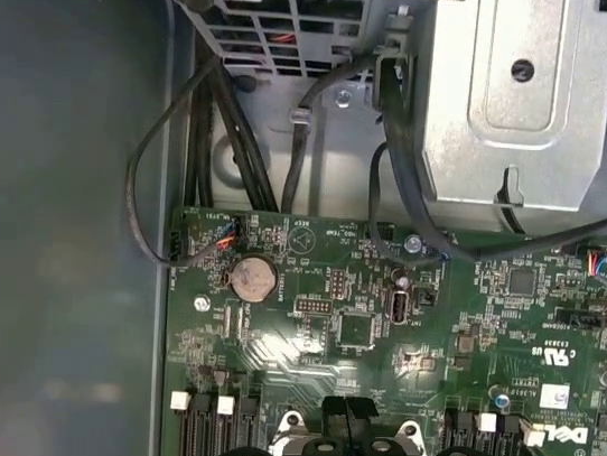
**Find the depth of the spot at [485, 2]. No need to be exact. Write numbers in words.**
Twelve centimetres.

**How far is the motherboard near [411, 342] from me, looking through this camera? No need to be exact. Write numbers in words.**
Twenty-one centimetres.

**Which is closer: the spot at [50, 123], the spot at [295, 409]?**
The spot at [50, 123].

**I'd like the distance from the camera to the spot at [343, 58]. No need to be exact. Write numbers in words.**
Eighteen centimetres.

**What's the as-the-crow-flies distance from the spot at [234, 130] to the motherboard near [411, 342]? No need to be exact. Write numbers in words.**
Thirteen centimetres.

